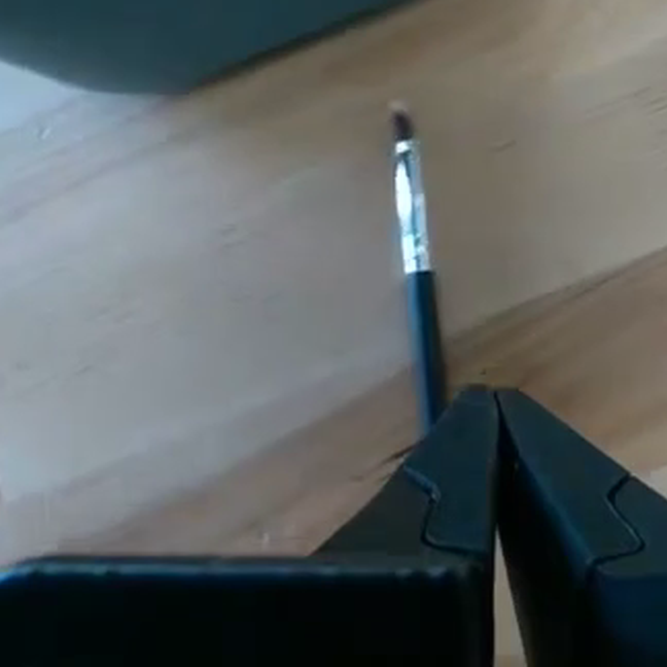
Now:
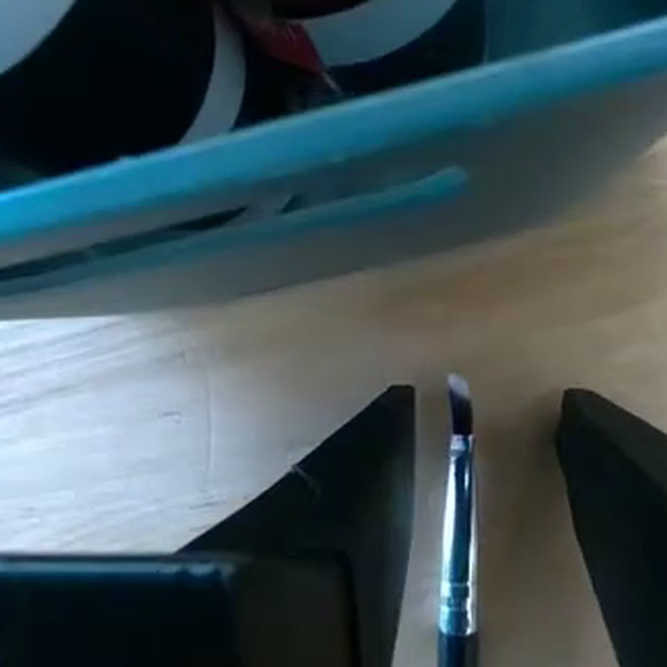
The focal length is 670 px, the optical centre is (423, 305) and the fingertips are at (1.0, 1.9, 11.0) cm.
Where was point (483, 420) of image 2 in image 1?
[419, 129]
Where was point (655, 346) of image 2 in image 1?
[530, 63]
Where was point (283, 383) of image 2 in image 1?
[260, 152]
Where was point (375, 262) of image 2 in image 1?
[322, 26]
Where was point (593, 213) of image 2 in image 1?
out of view
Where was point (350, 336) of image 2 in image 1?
[305, 100]
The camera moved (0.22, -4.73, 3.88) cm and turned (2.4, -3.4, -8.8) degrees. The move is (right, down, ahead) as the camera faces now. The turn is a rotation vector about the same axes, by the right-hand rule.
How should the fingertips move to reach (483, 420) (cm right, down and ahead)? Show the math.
Match in image 1: (419, 129)
Lens distortion: small
Without the rotation = (419, 129) rotated by (-2.4, 3.4, 8.8) degrees = (483, 163)
Parallax in y = 163 - 420 = -257 px
Pixels from centre = 163 - 305 = -142 px
Depth = (focal length · move down - pixels from centre · move ahead) / parallax = (670 · (-4.73) - (-142) · 3.88) / (-257) = (-3169.1 - (-550.96)) / (-257) = -2618.14 / (-257) = 10.2 cm
Right of the camera = (x - centre x) · depth / focal length = (483 - 423) · 10.2 / 670 = 0.9 cm
Down from the camera = (y - centre y) · depth / focal length = (420 - 305) · 10.2 / 670 = 1.8 cm
Offset = (right, down, depth) - fingertips = (0.9, 1.8, 10.2) - (1.0, 1.9, 11.0) = (-0.1, -0.1, -0.8) cm
Between the fingers? yes
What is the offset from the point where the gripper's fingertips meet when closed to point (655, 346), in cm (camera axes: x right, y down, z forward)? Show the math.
Match in image 1: (530, 63)
Lens distortion: small
Without the rotation = (530, 63) rotated by (-2.4, 3.4, 8.8) degrees = (603, 113)
Parallax in y = 113 - 346 = -233 px
Pixels from centre = 113 - 305 = -192 px
Depth = (focal length · move down - pixels from centre · move ahead) / parallax = (670 · (-4.73) - (-192) · 3.88) / (-233) = (-3169.1 - (-744.96)) / (-233) = -2424.14 / (-233) = 10.4 cm
Right of the camera = (x - centre x) · depth / focal length = (655 - 423) · 10.4 / 670 = 3.6 cm
Down from the camera = (y - centre y) · depth / focal length = (346 - 305) · 10.4 / 670 = 0.6 cm
Offset = (right, down, depth) - fingertips = (3.6, 0.6, 10.4) - (1.0, 1.9, 11.0) = (2.6, -1.3, -0.6) cm
Between the fingers? maybe
